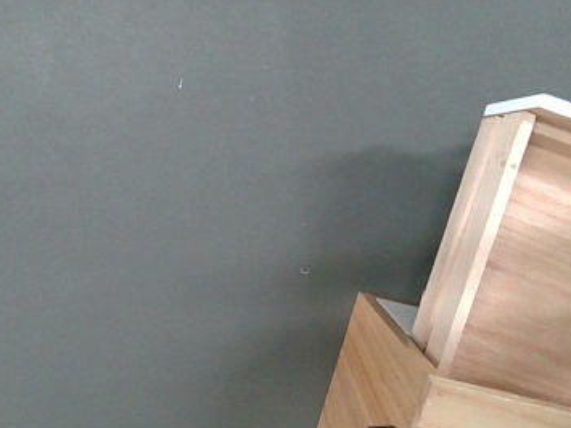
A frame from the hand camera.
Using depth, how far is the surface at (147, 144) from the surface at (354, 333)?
25.4 cm
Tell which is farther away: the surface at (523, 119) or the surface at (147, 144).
The surface at (147, 144)
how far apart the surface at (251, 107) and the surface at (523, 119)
23.4 cm
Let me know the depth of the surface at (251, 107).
55.9 cm
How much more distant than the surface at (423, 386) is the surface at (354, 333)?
17.4 cm
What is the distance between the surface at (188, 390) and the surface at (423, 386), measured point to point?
27.4 cm
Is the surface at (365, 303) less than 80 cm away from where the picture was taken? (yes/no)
Yes
